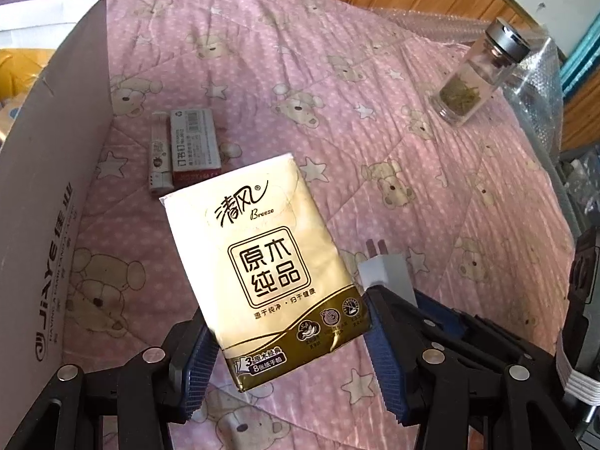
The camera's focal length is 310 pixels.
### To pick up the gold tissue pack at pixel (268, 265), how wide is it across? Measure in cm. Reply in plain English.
The breadth of the gold tissue pack at pixel (268, 265) is about 5.1 centimeters.

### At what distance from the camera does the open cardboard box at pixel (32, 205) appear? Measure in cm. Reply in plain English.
Judging by eye, the open cardboard box at pixel (32, 205) is 10.6 centimeters from the camera.

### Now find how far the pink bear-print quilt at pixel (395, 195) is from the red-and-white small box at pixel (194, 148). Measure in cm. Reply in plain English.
The estimated distance from the pink bear-print quilt at pixel (395, 195) to the red-and-white small box at pixel (194, 148) is 19.9 centimeters.

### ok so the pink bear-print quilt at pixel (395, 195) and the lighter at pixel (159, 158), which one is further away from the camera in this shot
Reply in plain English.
Given the pink bear-print quilt at pixel (395, 195) and the lighter at pixel (159, 158), the farther one from the lens is the pink bear-print quilt.

